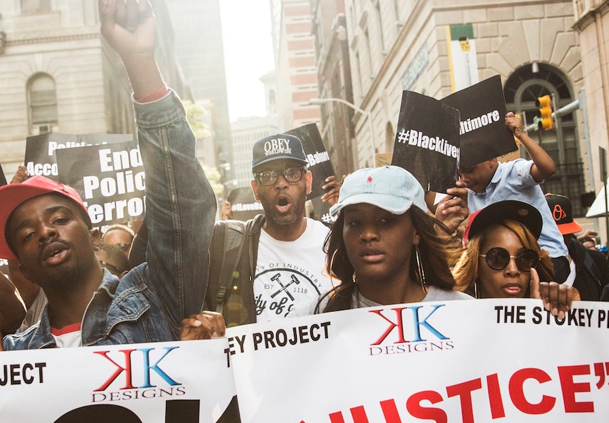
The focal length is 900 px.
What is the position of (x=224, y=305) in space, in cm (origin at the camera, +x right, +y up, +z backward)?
(-37, -43, -412)

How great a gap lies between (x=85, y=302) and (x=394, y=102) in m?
34.4

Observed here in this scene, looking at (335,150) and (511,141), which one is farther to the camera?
(335,150)

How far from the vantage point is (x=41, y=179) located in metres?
3.60

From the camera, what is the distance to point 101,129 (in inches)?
1507

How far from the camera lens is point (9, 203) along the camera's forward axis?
3.59 m

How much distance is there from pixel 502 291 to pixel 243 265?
4.25 feet

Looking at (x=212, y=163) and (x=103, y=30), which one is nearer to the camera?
(x=103, y=30)

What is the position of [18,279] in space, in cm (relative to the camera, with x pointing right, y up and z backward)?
(-177, -42, -542)

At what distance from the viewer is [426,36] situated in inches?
1193

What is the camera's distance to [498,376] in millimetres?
2735

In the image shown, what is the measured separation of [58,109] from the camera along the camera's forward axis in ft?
128

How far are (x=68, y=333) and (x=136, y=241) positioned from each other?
468 millimetres

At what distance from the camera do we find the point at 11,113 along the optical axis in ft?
128

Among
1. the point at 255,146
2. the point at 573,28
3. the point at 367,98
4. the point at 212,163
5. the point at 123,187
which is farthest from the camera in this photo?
the point at 212,163

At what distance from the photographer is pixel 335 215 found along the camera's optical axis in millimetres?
3898

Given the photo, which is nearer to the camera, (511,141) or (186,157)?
(186,157)

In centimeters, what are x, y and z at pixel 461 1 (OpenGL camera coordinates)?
(481, 654, -2898)

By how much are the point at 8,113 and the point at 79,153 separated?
34045 mm

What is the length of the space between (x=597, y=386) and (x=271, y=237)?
2.35m

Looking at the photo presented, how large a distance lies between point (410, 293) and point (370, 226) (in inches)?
12.2

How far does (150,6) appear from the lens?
8.71ft

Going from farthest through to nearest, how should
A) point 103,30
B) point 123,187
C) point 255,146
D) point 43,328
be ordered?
point 123,187
point 255,146
point 43,328
point 103,30
